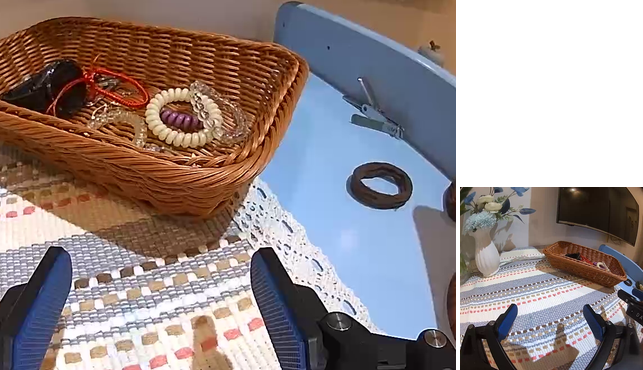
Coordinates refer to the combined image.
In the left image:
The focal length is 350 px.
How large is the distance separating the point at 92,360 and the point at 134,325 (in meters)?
0.028

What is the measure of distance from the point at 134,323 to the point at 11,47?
297mm

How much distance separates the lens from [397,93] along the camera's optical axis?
0.323 meters

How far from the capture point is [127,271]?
182 mm

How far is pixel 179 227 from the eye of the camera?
0.698ft

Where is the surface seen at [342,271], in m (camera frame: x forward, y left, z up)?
(0.199, -0.071, -0.052)

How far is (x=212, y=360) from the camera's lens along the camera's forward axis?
15.0 cm

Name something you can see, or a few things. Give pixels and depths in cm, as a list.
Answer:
- wicker basket [171, 172]: 15.3 cm

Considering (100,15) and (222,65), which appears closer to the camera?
(222,65)

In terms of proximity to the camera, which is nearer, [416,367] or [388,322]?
[416,367]

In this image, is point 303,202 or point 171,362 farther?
point 303,202

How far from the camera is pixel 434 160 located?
0.300 metres

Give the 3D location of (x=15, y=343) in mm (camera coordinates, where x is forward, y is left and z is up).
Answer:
(62, 46, -37)

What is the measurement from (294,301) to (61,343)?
4.72 inches

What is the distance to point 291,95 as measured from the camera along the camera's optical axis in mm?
212

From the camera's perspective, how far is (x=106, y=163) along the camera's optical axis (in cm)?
16.5

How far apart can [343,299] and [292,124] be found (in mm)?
184

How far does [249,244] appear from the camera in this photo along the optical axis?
0.207 metres
